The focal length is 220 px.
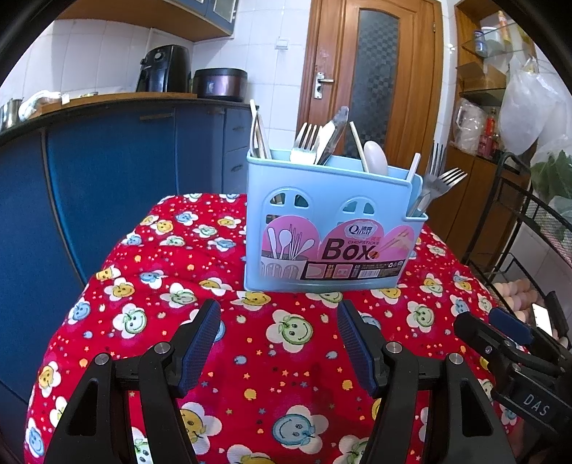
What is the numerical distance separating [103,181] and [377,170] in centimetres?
57.1

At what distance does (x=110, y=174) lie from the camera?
0.419m

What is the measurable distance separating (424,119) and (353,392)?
4.883ft

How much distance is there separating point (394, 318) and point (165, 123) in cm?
74.9

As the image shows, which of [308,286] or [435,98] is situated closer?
[308,286]

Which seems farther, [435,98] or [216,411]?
[435,98]

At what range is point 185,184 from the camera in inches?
30.90

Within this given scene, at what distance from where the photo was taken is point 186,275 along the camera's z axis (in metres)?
0.238

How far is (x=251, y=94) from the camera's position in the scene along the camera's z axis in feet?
4.004

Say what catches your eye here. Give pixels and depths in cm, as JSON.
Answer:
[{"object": "blue box", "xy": [329, 228], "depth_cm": 19.1}, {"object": "dark cooker", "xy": [220, 83], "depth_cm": 94.6}, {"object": "brown door", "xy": [372, 76], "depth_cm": 103.2}, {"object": "white spoon", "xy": [376, 156], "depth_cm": 22.3}, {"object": "knife", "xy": [334, 136], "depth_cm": 20.5}, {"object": "fork", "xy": [305, 141], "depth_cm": 21.2}]

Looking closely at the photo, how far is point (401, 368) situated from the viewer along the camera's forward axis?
0.057 metres

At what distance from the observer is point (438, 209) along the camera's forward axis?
1051 millimetres

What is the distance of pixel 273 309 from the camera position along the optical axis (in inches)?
7.60

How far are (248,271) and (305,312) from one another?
7.1cm

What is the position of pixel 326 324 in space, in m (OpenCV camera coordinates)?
(0.037, 0.082, 0.186)

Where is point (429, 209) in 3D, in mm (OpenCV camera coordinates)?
(875, -151, 1161)

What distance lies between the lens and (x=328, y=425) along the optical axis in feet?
0.361

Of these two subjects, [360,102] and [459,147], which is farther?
[360,102]
